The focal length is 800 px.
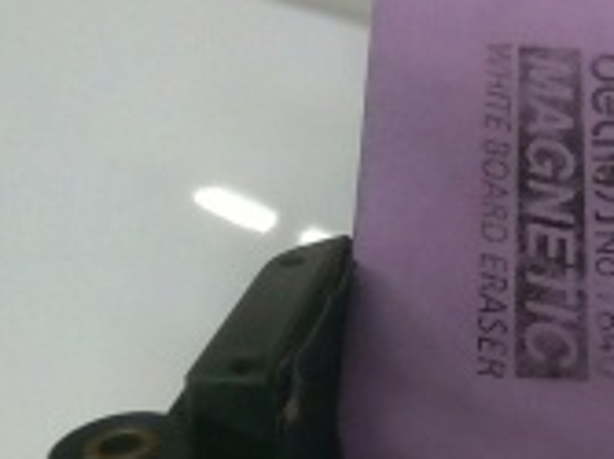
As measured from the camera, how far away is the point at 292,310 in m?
0.080

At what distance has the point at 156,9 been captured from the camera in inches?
9.05

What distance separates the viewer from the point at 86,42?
230 mm

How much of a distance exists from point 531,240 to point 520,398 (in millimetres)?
18

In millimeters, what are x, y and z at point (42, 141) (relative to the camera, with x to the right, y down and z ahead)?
(-64, -22, 215)

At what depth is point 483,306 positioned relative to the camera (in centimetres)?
8.6

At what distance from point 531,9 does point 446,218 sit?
3.0 centimetres

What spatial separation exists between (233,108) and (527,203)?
128 mm

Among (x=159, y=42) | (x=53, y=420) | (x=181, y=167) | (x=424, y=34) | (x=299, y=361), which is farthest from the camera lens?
(x=159, y=42)

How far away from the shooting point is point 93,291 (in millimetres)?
189

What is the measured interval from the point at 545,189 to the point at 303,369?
3.5 cm

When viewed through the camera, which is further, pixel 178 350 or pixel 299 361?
pixel 178 350

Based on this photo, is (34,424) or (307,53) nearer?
(34,424)

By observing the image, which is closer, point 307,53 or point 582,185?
point 582,185

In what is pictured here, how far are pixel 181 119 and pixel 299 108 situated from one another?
0.097 feet

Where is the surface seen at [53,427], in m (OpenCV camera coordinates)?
(-0.050, 0.041, 0.174)

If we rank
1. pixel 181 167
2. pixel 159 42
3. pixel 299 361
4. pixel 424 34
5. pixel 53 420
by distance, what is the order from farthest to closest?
pixel 159 42 > pixel 181 167 > pixel 53 420 > pixel 424 34 > pixel 299 361

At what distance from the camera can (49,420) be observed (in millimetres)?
175

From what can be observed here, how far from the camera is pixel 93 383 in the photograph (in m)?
0.177

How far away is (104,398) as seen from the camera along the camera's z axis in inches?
6.86

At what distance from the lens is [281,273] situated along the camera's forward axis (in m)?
0.091

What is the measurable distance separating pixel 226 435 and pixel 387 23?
5.5 cm

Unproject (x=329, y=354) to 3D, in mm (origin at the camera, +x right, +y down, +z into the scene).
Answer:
(3, 13, 84)
